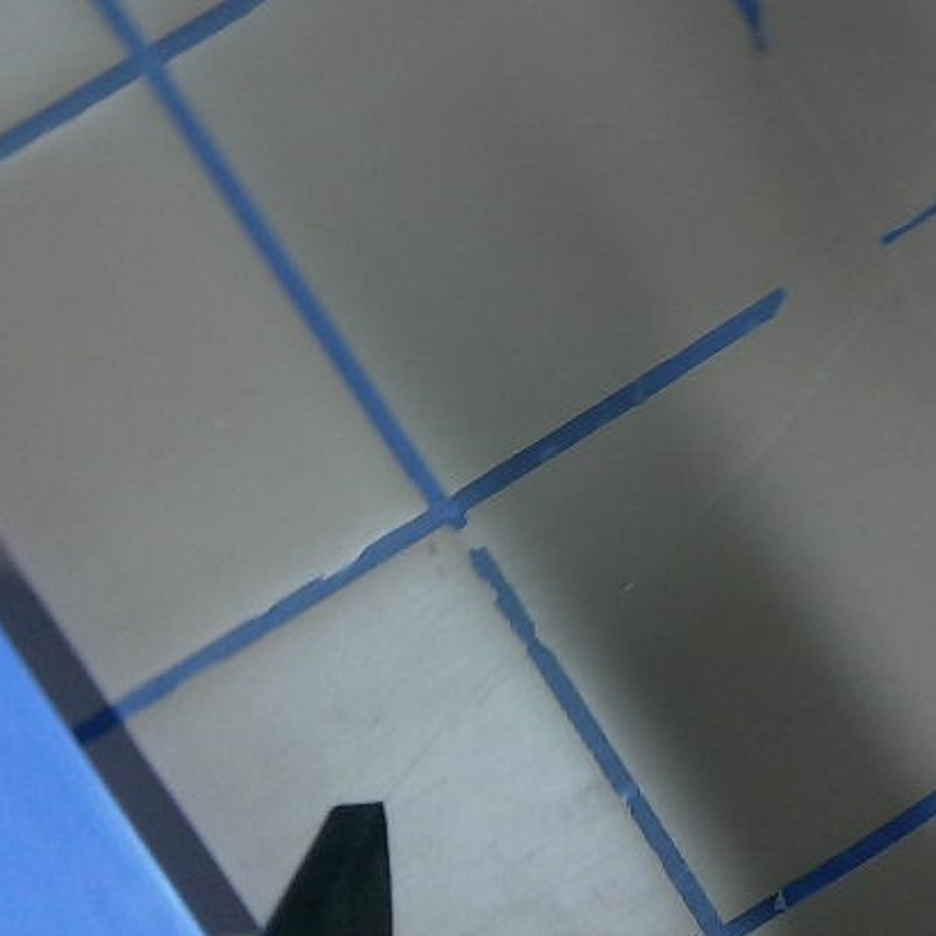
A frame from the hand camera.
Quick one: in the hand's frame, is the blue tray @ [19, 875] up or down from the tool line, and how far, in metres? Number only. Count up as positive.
-0.168
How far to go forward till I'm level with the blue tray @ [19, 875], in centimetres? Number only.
28.5
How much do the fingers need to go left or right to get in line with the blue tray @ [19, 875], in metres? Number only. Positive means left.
0.281
